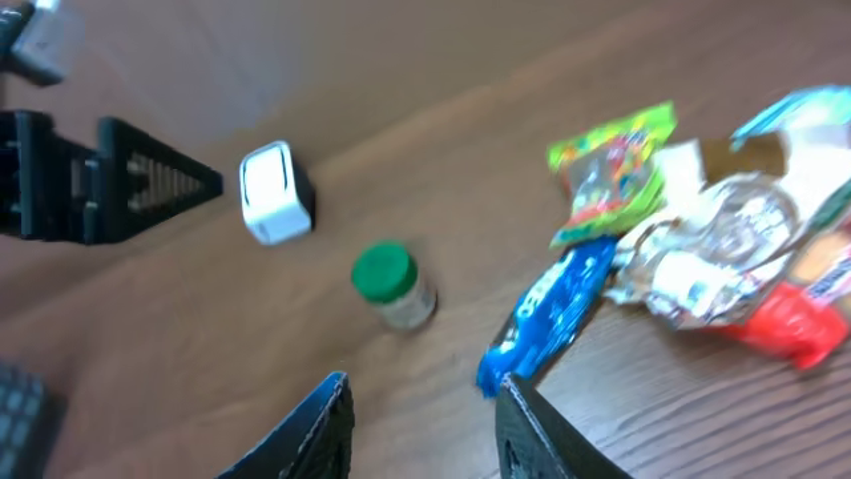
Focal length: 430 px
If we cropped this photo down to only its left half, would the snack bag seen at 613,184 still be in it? no
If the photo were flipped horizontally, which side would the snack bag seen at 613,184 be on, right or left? left
